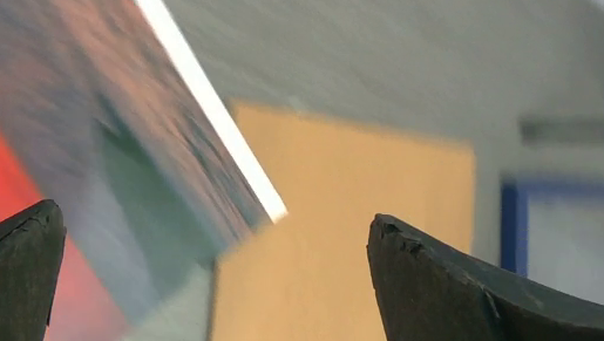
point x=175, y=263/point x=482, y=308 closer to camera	point x=482, y=308
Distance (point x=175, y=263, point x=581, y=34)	63.2 cm
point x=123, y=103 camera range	35.2 cm
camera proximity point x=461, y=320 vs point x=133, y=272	point x=461, y=320
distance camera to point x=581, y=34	72.5 cm
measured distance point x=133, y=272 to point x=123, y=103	12.3 cm
